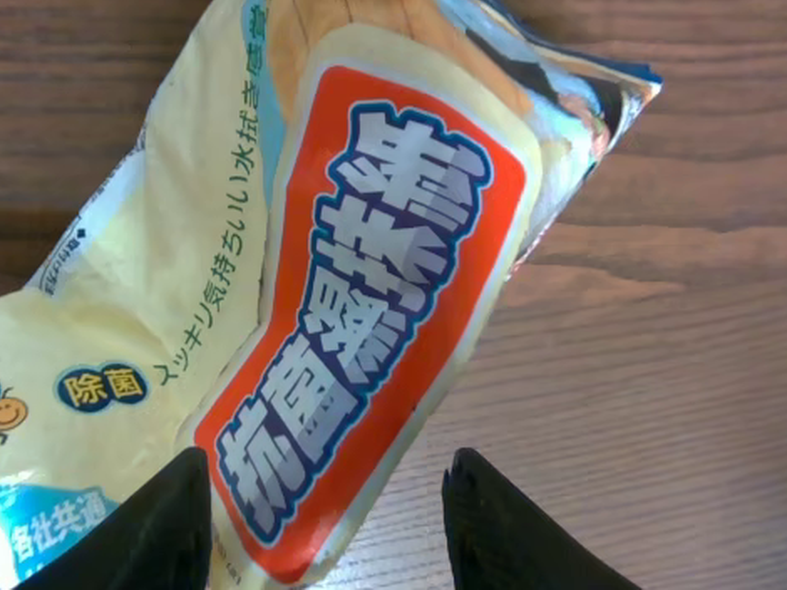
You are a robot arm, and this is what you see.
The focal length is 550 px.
**alignment move for the packet, in centimetres? A rough figure will do. Use signs: + is left and up.**
(-1, +6)

**What distance along the pointing axis separates the jaws from the packet, in centimetres? A rough figure will do.**
2

